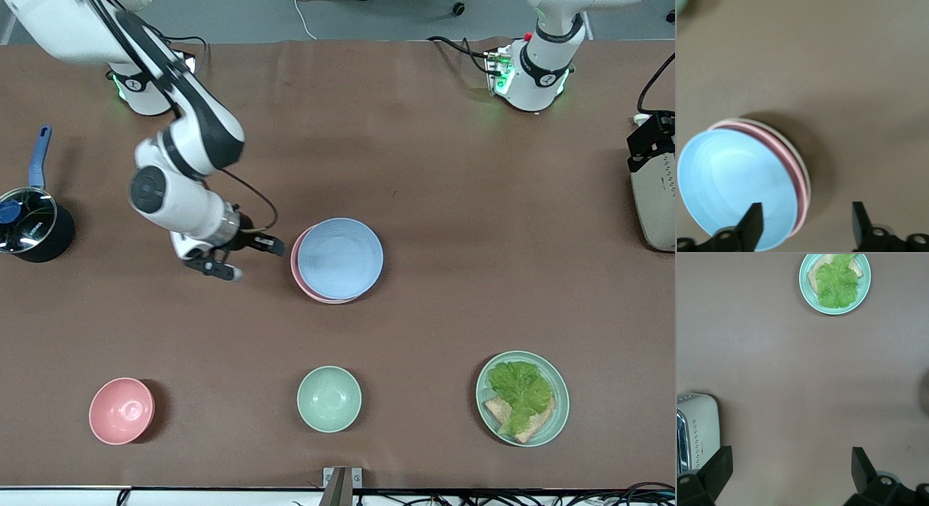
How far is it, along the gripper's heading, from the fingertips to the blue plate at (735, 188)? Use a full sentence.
The approach-axis offset between the TCP and the blue plate at (735, 188) is 160 mm.
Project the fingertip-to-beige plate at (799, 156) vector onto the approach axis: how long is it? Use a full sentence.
Counting only the direction the gripper points, the beige plate at (799, 156) is ahead of the jaw tips by 141 mm.
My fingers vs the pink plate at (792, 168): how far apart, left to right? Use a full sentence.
Centering the tool tip on the pink plate at (792, 168) calls for a sideways translation of 25 mm to the left.
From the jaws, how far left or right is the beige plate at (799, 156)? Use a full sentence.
The arm's lateral step to align the jaws with the beige plate at (799, 156) is 19 mm to the left.
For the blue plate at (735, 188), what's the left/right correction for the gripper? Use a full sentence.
The sideways correction needed to align the end effector with the blue plate at (735, 188) is 121 mm to the left.
